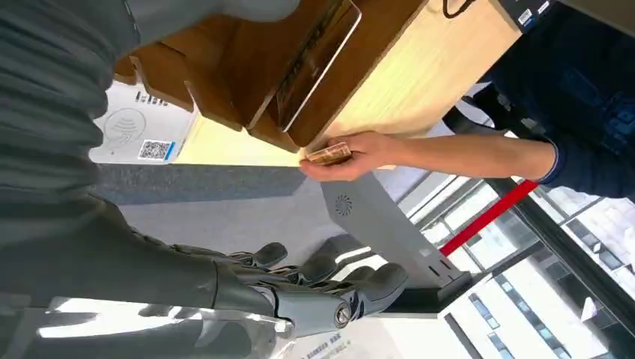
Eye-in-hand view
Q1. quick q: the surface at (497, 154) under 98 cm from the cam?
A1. Yep.

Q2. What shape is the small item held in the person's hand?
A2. The small item in the person's hand looks rectangular.

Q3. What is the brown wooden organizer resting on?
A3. The brown wooden organizer is resting on a light wooden desk.

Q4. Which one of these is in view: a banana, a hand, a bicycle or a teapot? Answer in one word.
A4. Hand

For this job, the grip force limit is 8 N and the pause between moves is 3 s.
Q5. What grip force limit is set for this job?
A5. The grip force limit for this job is 8 N.

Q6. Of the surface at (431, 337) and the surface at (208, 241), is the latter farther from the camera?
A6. Nope.

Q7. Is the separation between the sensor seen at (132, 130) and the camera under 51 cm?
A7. Yep.

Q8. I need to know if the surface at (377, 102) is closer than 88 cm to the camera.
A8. Yep.

